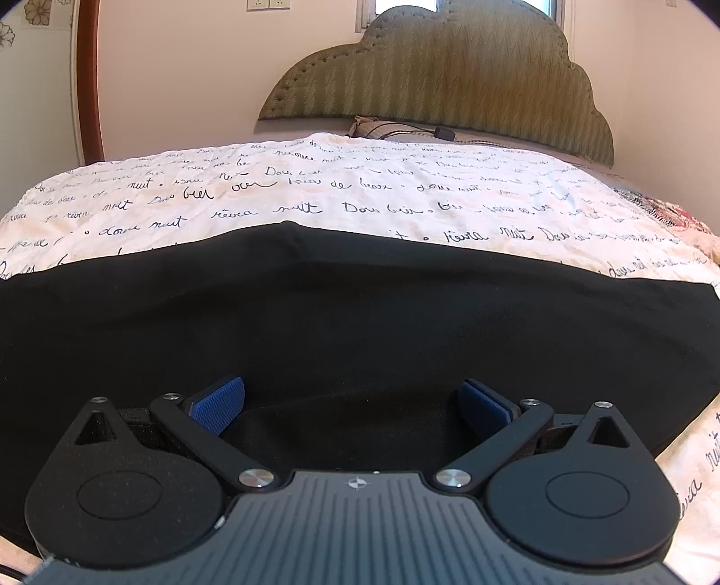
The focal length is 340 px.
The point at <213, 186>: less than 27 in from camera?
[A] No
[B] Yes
[B]
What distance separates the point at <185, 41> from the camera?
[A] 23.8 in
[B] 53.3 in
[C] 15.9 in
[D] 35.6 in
[D]
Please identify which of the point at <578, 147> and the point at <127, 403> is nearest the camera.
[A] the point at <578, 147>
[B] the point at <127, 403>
[B]
